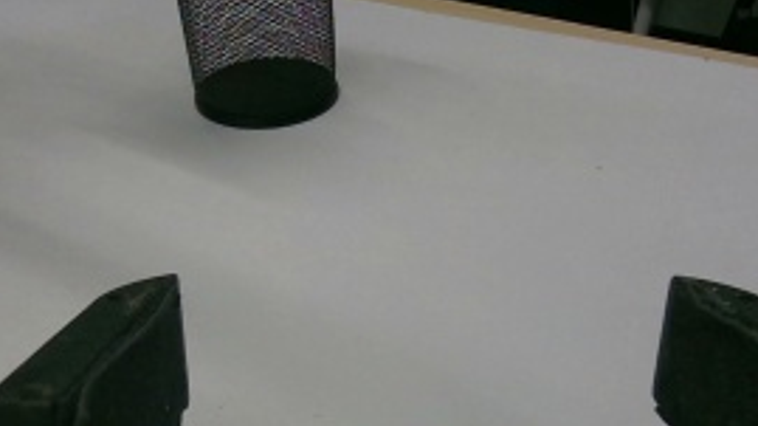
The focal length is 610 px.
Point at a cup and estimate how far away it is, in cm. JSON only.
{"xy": [257, 32], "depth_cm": 29.6}
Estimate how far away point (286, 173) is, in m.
0.294
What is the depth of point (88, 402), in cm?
6.5
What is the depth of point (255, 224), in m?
0.264
